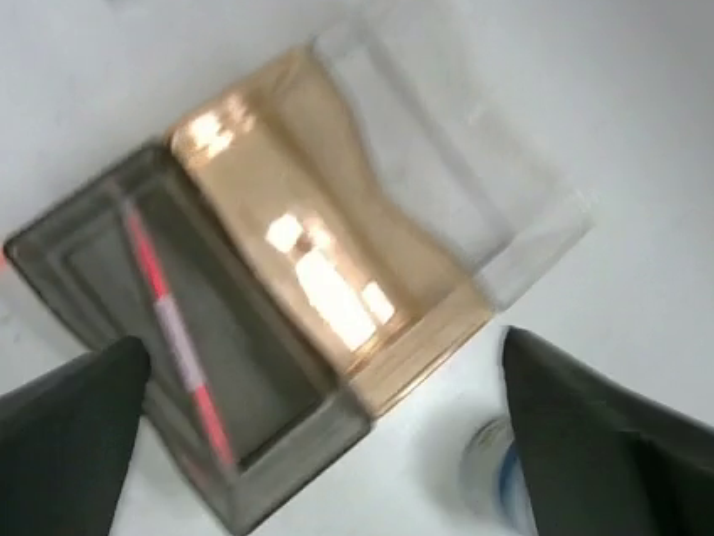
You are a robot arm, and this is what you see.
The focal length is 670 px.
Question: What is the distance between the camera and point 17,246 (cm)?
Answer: 26 centimetres

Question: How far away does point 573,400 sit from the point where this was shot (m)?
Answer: 0.10 metres

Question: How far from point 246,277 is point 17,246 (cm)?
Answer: 12 centimetres

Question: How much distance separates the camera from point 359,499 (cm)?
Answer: 36 centimetres

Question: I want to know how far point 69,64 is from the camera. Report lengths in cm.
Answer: 33 centimetres

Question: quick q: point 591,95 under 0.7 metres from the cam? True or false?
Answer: true

